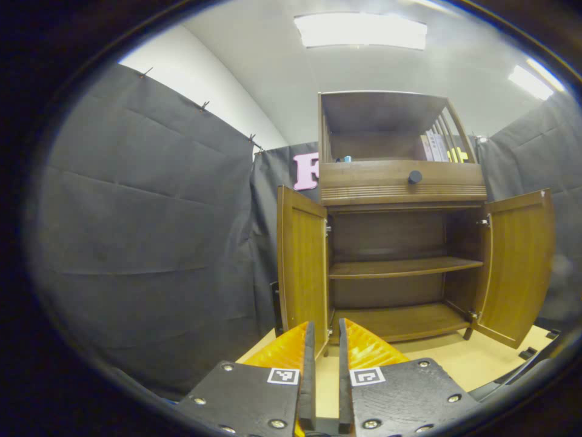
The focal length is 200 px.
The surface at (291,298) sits 318 millimetres from the camera.
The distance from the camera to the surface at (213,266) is 988 millimetres.
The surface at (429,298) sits 641 millimetres from the camera.
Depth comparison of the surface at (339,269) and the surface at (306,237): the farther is the surface at (339,269).
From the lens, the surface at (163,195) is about 773 millimetres away.
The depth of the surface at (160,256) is 712 millimetres.
